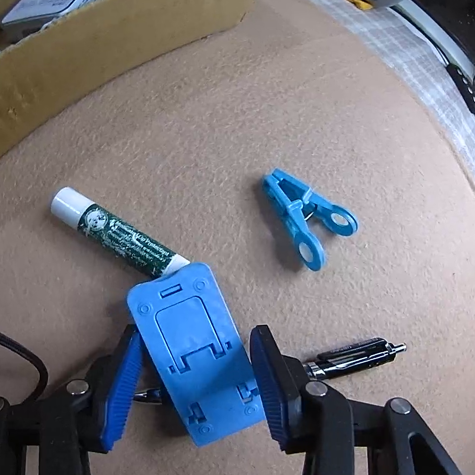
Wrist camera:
How wide does the hand have to open to take the blue folding phone stand at column 182, row 318? Roughly is fine. Don't use digits.
Answer:
four centimetres
Distance of the blue folding phone stand at column 182, row 318 from the lens? Roughly is fine. Don't use digits.
Answer:
eleven centimetres
What's the depth of the light blue clip at column 292, row 199 in this frame? Roughly is fine. Don't use digits.
Answer:
fourteen centimetres
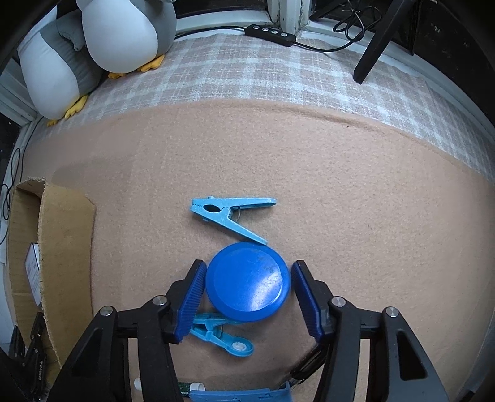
How wide does the hand have to open to take the round blue disc at column 248, row 278? Roughly is fine. Don't use digits.
Answer:
five centimetres
Distance of the round blue disc at column 248, row 278 from the lens? Roughly is fine. Don't use digits.
Answer:
ten centimetres
